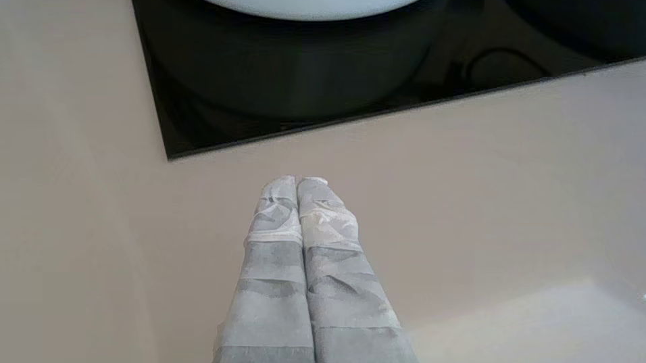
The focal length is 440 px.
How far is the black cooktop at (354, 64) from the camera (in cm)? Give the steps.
Physical size ≈ 36.3 cm
Opposite edges: (146, 64), (609, 64)
Size in pixels = 609 - 146 = 463 px
Depth = focal length · physical size / size in pixels = 440 · 36.3 / 463 = 34.5 cm
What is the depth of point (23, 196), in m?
0.26
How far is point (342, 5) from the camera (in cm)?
34.0
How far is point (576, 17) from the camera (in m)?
0.37
